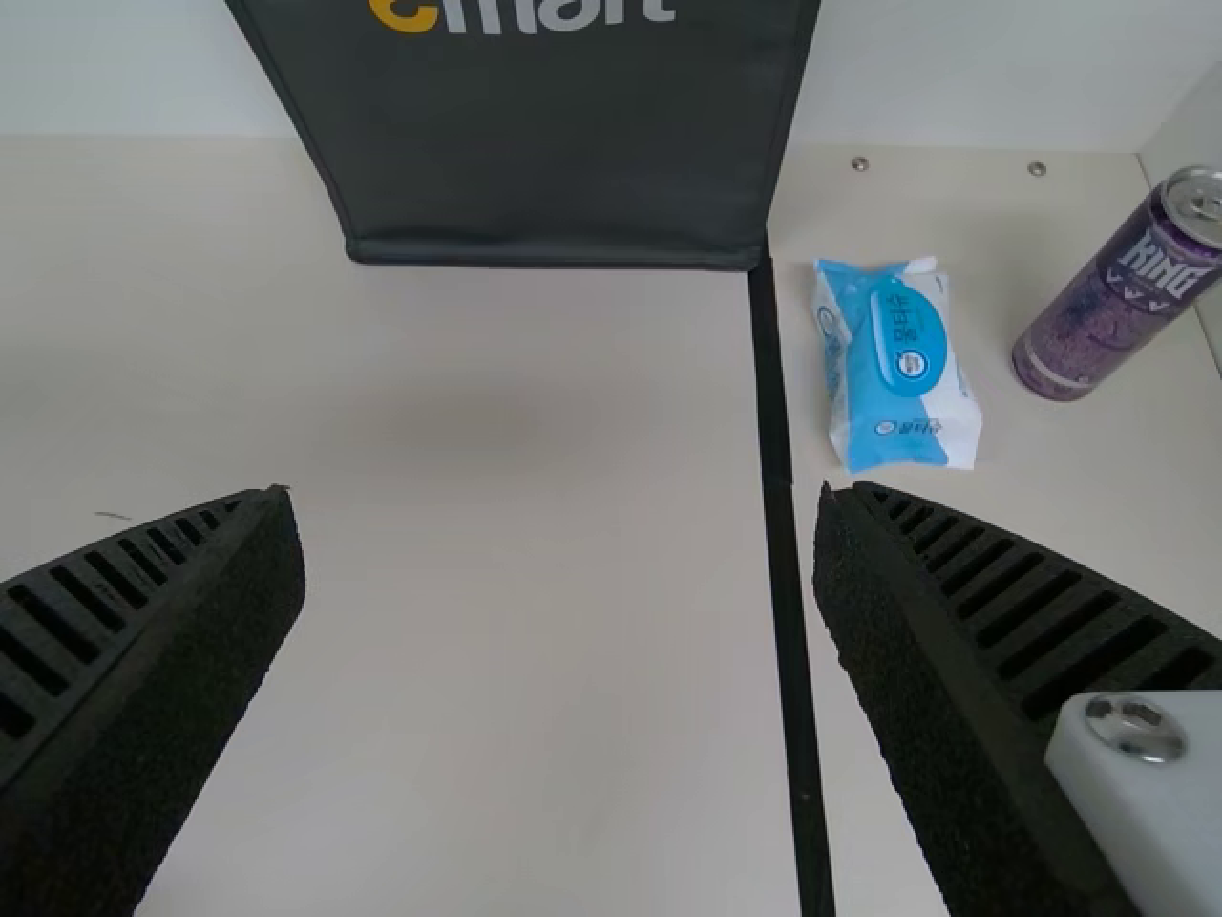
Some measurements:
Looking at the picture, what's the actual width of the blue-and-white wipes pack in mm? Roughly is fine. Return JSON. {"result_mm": 73}
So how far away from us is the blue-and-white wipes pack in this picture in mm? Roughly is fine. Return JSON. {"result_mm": 442}
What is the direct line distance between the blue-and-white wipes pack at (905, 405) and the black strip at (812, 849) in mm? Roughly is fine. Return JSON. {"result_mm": 250}
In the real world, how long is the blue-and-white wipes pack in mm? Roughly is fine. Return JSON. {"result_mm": 125}
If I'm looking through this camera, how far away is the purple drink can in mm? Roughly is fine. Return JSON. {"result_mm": 380}
